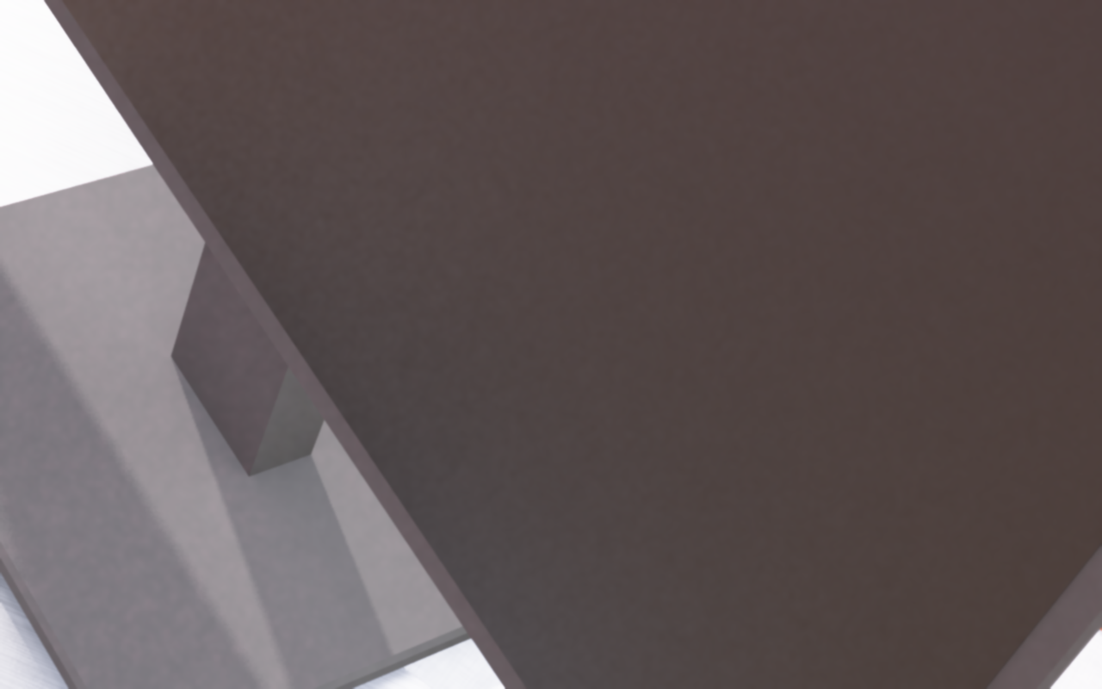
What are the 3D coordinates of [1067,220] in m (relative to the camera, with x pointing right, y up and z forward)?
(0.105, 0.025, 0.526)

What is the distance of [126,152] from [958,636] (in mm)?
474

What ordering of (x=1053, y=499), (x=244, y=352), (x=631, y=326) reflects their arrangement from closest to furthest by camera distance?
(x=1053, y=499)
(x=631, y=326)
(x=244, y=352)

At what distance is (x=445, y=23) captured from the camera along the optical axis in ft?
2.255

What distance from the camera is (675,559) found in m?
0.672

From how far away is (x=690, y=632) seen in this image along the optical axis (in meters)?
0.676

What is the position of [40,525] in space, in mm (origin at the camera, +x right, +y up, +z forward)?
(-165, -59, 842)

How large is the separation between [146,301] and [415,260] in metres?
0.208

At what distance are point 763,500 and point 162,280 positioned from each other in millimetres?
349

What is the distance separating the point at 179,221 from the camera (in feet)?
3.087

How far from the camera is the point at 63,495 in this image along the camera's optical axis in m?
0.852

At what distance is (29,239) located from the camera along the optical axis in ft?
3.002

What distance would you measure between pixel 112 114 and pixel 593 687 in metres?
0.360

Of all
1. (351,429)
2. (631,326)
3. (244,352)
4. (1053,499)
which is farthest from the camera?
(244,352)

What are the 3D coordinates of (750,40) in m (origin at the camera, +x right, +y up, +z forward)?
(0.045, 0.069, 0.590)

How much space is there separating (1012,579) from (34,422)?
404mm

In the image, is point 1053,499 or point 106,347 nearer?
point 1053,499

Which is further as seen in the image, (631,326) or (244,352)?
(244,352)

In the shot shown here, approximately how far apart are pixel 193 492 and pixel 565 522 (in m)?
0.201

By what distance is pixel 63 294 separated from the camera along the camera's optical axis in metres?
0.904

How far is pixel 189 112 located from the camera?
2.682ft

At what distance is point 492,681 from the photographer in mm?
869

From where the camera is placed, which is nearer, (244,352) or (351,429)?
(351,429)
